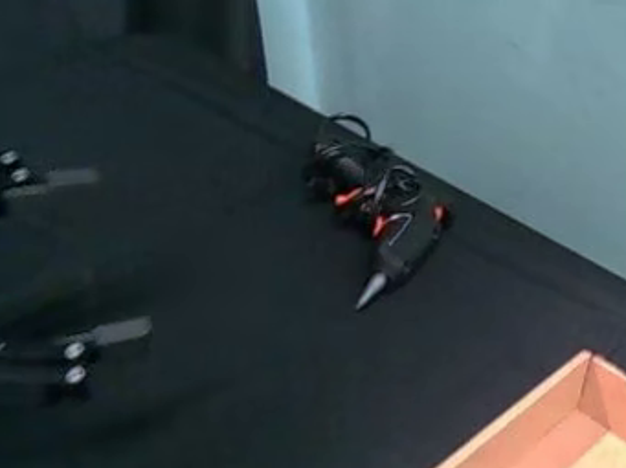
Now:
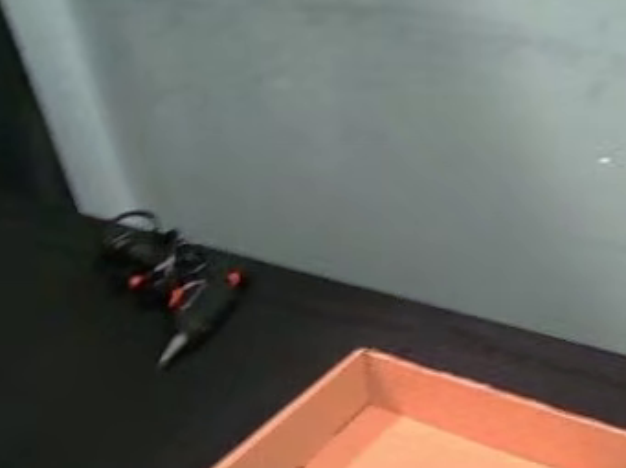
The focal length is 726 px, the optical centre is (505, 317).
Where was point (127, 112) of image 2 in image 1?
out of view
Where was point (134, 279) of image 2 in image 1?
[341, 197]
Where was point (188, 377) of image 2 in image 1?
[383, 324]
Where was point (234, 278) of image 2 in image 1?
[438, 212]
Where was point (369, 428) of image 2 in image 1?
[575, 439]
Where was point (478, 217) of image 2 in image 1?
out of view
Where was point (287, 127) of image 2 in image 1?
[498, 28]
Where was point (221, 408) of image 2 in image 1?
[415, 373]
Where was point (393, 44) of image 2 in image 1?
out of view
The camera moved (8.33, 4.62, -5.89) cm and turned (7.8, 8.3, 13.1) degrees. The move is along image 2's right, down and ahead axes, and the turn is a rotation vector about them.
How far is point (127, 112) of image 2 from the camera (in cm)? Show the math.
In image 1: out of view, so can't triangulate
Estimated depth ≈ 101.0 cm
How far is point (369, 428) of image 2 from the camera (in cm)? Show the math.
In image 1: (575, 439)
Lens distortion: small
Corrected for the turn = (575, 439) rotated by (-7.8, -8.3, -13.1) degrees = (509, 534)
Shift in x = 509 - 369 = 140 px
Pixels from centre = 509 - 505 = 4 px
Depth = (focal length × move right - pixels from centre × move ahead) / shift = (726 × 8.33 - 4 × (-5.89)) / 140 = (6047.58 - (-23.56)) / 140 = 6071.14 / 140 = 43.4 cm
